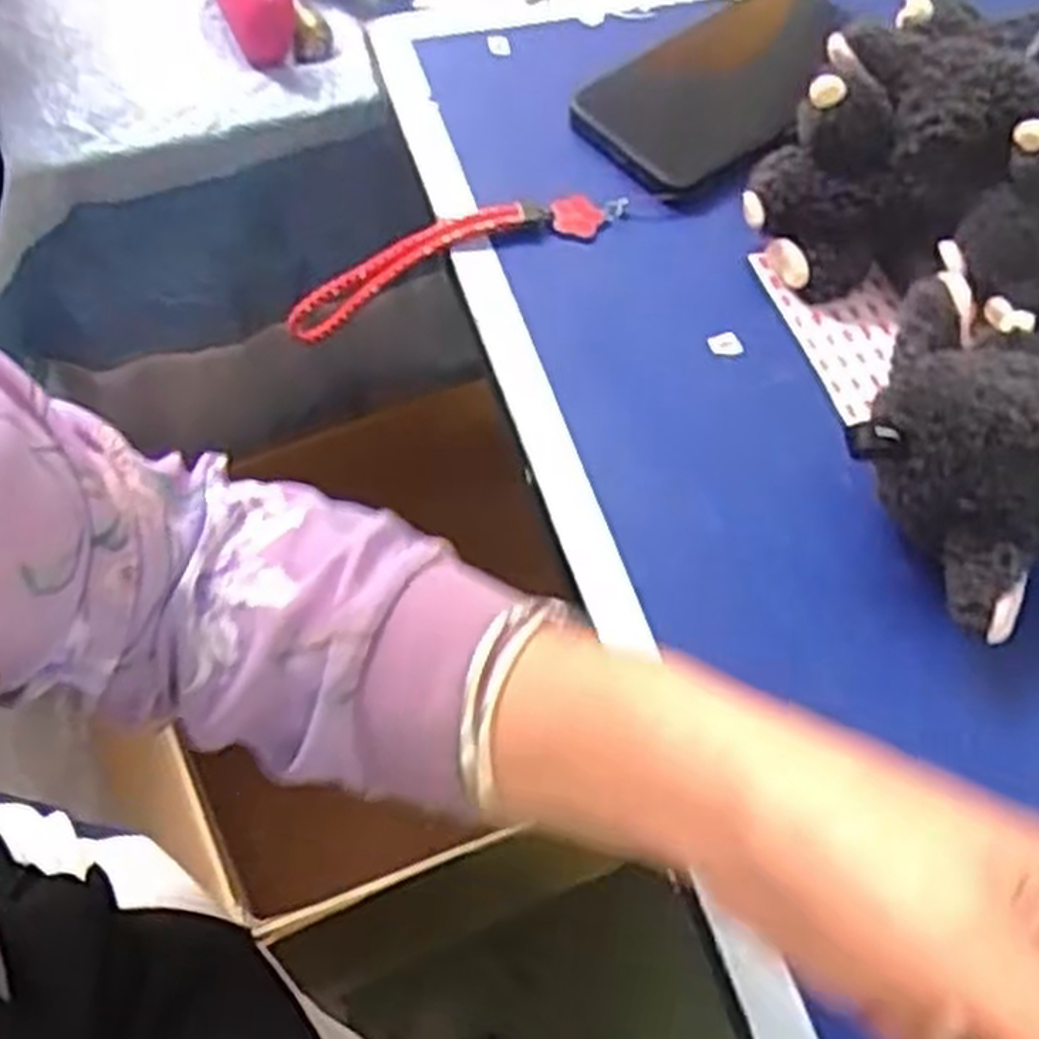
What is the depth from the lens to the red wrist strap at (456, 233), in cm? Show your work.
Opposite edges: (285, 327), (625, 201)
Real size parallel to the image plane ≈ 16.5 cm
Size in pixels = √((625 − 285)² + (327 − 201)²) = 363 px
Focal length ≈ 1110 px
Depth = focal length × real size / size in pixels = 1110 × 16.5 / 363 = 50.5 cm
